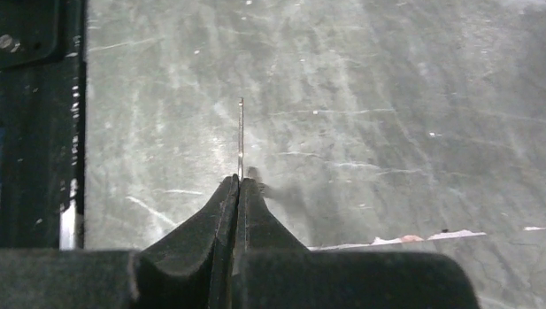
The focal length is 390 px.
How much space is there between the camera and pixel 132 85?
243 millimetres

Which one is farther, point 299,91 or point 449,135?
point 299,91

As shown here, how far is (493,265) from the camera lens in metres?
0.181

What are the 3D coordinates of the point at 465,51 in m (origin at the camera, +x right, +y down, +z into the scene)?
(0.099, -0.053, 0.200)

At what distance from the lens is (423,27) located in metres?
0.207

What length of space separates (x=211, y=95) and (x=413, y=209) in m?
0.128

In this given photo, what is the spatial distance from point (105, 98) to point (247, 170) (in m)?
0.110

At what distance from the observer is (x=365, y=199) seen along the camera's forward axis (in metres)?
0.198

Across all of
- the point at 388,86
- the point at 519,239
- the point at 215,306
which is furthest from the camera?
the point at 388,86

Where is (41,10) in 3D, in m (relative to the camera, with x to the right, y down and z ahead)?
(-0.166, -0.103, 0.260)

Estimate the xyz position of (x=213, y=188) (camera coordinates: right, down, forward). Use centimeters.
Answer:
(-3.4, 1.9, 21.8)

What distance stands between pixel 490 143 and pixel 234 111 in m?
0.134

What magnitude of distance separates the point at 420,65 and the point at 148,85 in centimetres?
16.2

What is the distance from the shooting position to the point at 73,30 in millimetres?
261

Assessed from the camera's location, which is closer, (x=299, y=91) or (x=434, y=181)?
(x=434, y=181)

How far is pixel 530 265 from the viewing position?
17.8 cm

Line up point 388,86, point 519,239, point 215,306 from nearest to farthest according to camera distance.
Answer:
1. point 215,306
2. point 519,239
3. point 388,86

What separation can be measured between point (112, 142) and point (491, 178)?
0.213m

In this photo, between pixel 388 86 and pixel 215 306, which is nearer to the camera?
pixel 215 306

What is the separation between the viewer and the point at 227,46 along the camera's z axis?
23.2 centimetres

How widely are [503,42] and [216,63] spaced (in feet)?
0.510

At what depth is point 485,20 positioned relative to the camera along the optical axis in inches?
7.90

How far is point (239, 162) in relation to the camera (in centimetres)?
21.7
